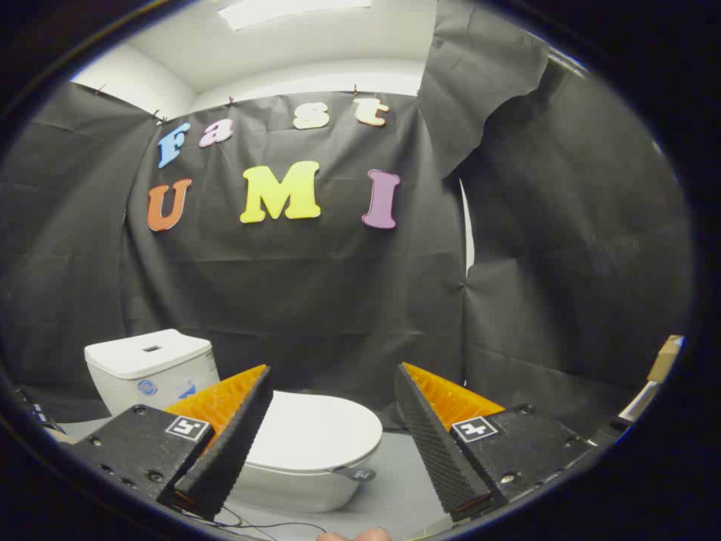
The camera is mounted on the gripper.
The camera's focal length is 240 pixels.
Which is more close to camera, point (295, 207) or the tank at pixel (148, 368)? The tank at pixel (148, 368), it seems.
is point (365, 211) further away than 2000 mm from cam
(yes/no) no
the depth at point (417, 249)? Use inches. About 40.5 in.
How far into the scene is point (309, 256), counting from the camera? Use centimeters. Close to 105.6 cm.
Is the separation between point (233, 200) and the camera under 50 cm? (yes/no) no
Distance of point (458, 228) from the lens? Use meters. Its depth is about 0.907 m.
